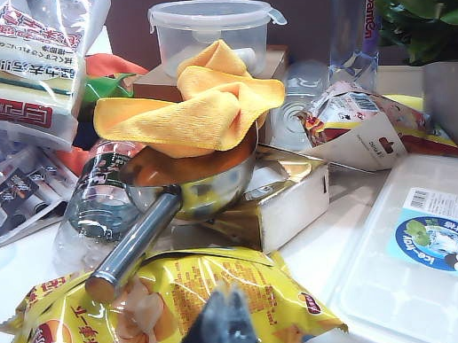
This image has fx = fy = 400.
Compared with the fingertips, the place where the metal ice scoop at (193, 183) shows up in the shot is higher.
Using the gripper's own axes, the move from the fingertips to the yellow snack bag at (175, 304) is 1.7 in left, 4.9 in down and 3.6 in forward.
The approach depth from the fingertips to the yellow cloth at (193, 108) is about 10.8 in.
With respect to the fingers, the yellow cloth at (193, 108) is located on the left.
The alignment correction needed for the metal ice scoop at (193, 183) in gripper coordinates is 1.8 in left and 4.1 in down.
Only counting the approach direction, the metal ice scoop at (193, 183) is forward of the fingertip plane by 7.1 in.
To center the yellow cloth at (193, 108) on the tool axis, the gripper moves 2.4 in left and 3.5 in down.
